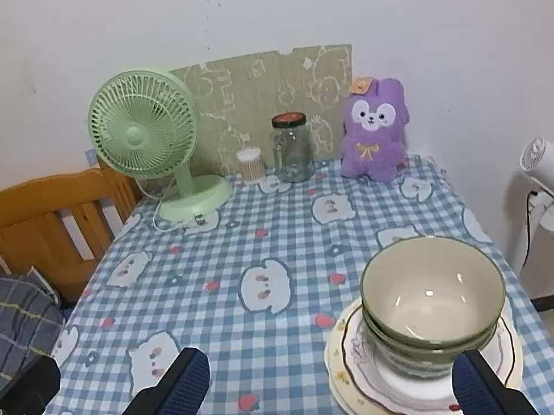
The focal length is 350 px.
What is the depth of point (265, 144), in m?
0.775
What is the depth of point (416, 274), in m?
0.332
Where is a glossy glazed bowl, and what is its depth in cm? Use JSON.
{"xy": [432, 293], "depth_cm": 32.6}
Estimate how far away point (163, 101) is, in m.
0.481
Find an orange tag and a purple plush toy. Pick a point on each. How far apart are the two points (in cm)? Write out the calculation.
Orange tag: pixel (362, 83), depth ≈ 67.4 cm
Purple plush toy: pixel (375, 114), depth ≈ 66.4 cm
Gap in the image plane ≈ 8.3 cm
Depth gap = 67.4 − 66.4 = 1.0 cm
Distance = √(gap in the image plane² + depth gap²) = √(8.3² + 1.0²) = 8.4 cm
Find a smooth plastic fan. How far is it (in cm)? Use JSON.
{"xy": [141, 121], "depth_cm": 48.8}
